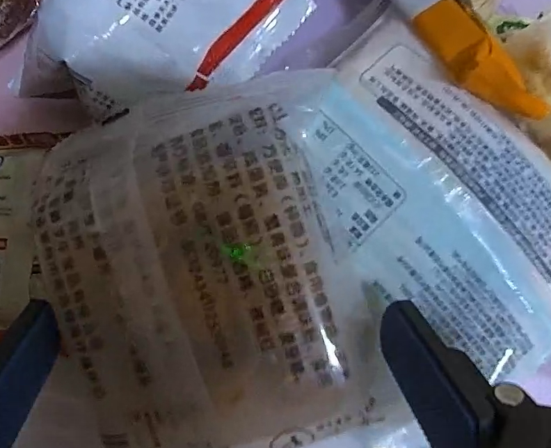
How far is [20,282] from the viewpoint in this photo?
0.124 metres

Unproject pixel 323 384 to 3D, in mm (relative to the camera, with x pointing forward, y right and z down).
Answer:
(94, 12, 37)

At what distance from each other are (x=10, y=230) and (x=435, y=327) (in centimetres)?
14.5

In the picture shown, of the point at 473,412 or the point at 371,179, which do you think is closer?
the point at 473,412

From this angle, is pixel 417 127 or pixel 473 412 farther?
pixel 417 127

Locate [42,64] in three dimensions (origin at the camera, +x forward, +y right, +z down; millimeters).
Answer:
(119, -77, -52)

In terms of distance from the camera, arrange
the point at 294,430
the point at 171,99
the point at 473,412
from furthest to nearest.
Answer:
1. the point at 171,99
2. the point at 294,430
3. the point at 473,412

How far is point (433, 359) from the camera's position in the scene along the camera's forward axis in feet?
0.285

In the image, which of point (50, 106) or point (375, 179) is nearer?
point (375, 179)

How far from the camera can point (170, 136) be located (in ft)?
0.331

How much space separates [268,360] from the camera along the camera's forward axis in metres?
0.093

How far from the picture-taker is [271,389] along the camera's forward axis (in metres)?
0.093

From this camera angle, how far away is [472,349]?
0.120 m

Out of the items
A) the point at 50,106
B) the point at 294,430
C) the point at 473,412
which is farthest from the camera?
the point at 50,106

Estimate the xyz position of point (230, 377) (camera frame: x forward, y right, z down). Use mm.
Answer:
(92, -9, 35)

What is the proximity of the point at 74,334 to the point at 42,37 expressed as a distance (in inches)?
3.60

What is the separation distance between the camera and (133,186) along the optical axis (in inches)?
3.80

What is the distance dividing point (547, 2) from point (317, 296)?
0.273 metres

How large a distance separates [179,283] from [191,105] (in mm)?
48

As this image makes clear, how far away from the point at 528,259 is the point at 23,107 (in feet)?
0.666

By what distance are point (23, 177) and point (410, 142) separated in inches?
5.31

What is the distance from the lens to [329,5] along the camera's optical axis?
0.187 meters

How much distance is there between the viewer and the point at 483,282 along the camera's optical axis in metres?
0.122
